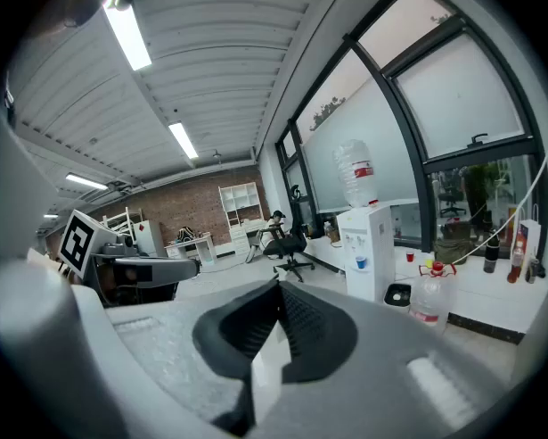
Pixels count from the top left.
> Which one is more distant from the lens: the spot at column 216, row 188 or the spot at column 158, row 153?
spot at column 216, row 188
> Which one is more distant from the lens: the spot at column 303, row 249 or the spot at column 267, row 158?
spot at column 267, row 158
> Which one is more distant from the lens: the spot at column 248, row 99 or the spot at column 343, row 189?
spot at column 248, row 99
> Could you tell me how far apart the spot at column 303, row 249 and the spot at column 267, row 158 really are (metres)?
2.41
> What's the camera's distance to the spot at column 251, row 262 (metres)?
2.85
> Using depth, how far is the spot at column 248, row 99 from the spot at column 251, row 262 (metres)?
3.15
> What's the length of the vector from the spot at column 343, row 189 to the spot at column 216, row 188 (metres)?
3.68
